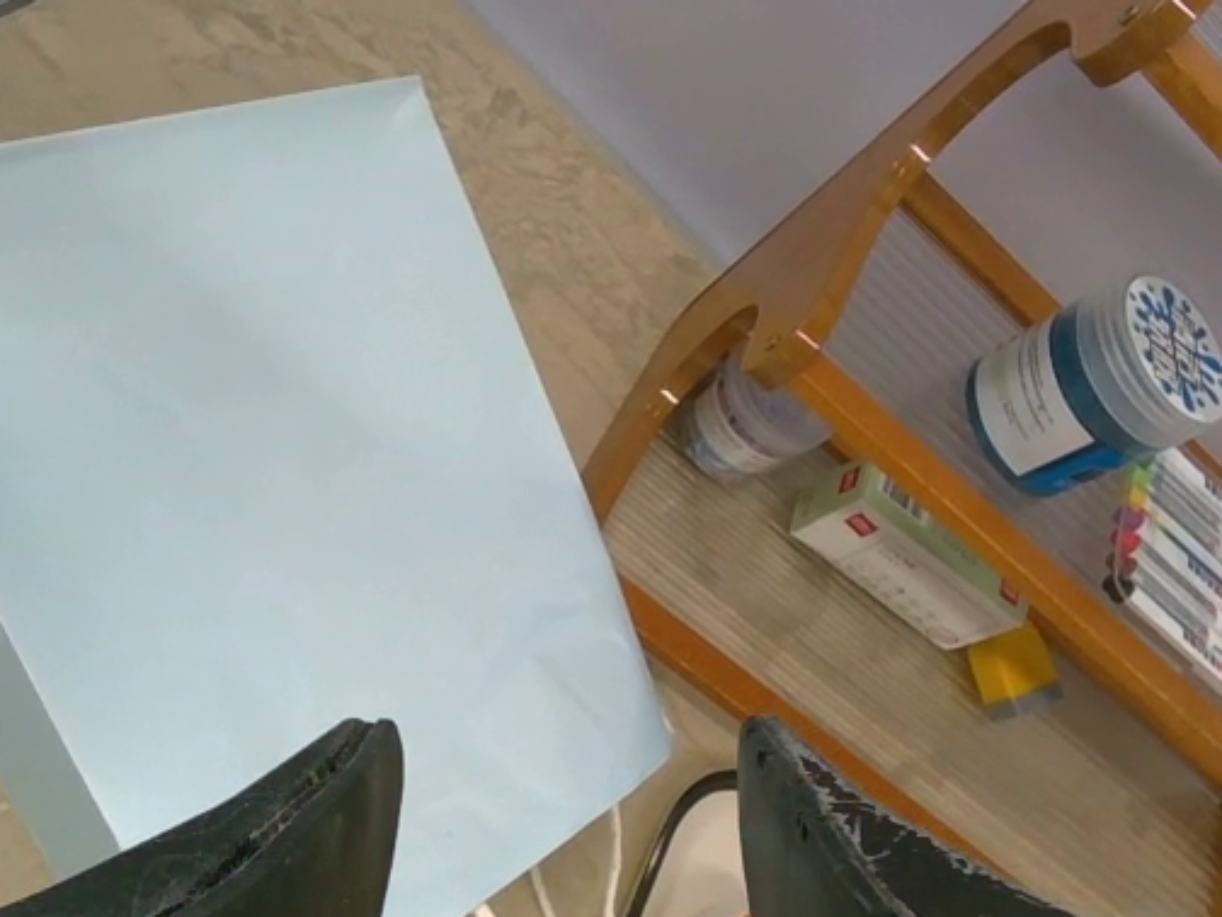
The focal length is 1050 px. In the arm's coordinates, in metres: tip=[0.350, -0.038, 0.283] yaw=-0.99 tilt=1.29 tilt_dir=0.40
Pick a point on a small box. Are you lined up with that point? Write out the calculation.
Small box: pixel (864, 525)
Where the gripper would land if it went straight down: (197, 889)
Offset right in the picture ≈ 0.268 m
Offset up in the picture ≈ 0.177 m
Picture right, in the arm's axes = (cos(yaw), sin(yaw)) = (cos(-0.99), sin(-0.99)) = (0.549, -0.836)
Picture up, in the arm's axes = (-sin(yaw), cos(yaw)) = (0.836, 0.549)
Move = offset right · picture right + offset up · picture up = 0.268 · (0.549, -0.836) + 0.177 · (0.836, 0.549) = (0.295, -0.127) m
Target = tip + move = (0.350, -0.038) + (0.295, -0.127) = (0.645, -0.165) m
Distance to move = √(0.295² + (-0.127)²) = 0.321 m
Lined up (within 0.02 m)? 0.321 ≥ 0.02, so no
